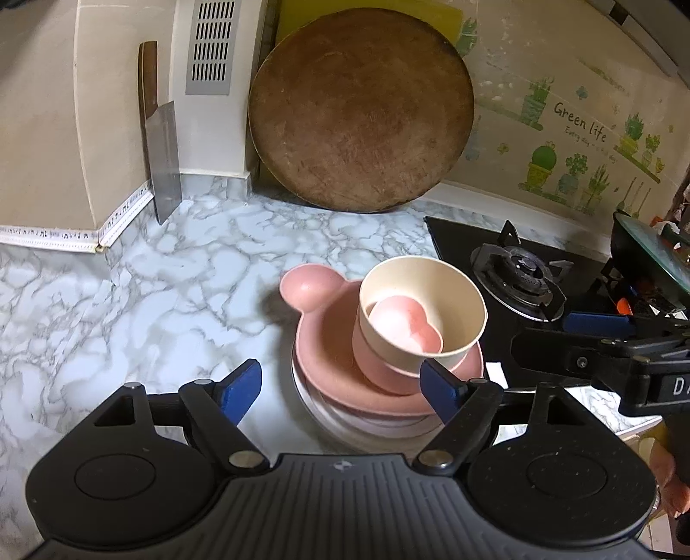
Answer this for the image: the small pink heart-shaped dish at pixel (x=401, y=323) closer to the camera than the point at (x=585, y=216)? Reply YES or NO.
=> YES
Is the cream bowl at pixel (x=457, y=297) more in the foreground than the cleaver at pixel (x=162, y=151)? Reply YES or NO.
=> YES
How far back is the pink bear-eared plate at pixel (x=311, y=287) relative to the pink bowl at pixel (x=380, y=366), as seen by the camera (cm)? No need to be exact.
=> 10 cm
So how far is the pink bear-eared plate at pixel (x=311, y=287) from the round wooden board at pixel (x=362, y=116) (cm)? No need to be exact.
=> 30 cm
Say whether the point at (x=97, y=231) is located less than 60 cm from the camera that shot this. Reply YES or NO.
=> YES
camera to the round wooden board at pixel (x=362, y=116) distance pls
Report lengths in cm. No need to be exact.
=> 47 cm
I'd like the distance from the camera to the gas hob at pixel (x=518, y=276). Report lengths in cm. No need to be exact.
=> 48 cm
